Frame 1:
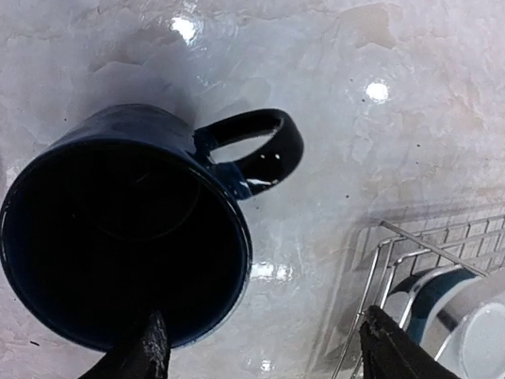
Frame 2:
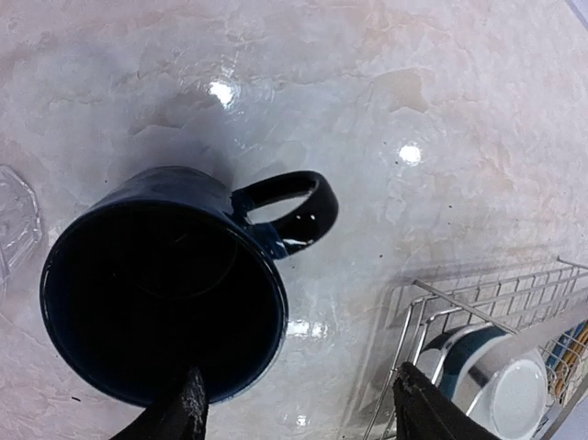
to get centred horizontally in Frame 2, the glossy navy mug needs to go right.
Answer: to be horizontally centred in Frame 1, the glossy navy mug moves right.
